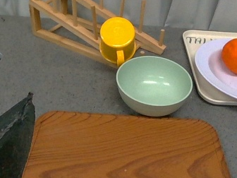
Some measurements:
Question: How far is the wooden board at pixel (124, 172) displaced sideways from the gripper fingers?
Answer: 0.9 cm left

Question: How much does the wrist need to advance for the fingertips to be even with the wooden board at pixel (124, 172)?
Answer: 18.4 cm

